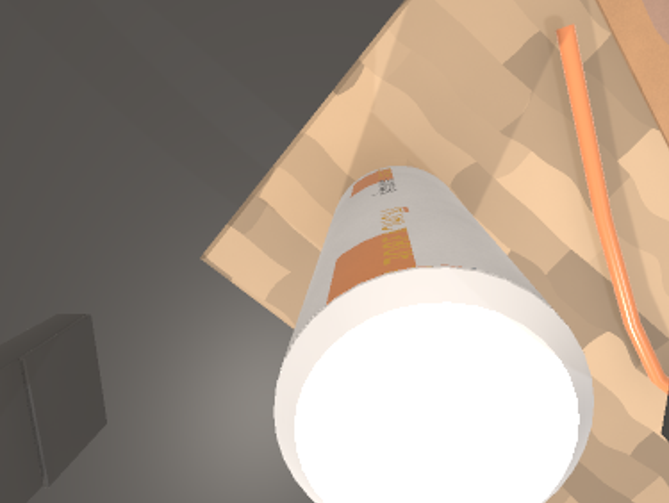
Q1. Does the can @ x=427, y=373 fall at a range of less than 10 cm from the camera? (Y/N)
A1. Y

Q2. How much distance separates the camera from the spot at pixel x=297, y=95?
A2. 79.7 cm

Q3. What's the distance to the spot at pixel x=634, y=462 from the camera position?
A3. 23.1 cm

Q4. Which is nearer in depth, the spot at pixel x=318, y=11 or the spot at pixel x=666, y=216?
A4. The spot at pixel x=666, y=216

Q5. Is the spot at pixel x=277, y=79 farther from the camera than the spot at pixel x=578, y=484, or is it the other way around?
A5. The spot at pixel x=277, y=79

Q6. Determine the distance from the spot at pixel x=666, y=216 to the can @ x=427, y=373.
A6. 17.4 cm

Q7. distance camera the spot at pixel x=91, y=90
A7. 81.9 cm

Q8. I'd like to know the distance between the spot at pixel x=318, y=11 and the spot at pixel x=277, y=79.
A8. 11.5 cm

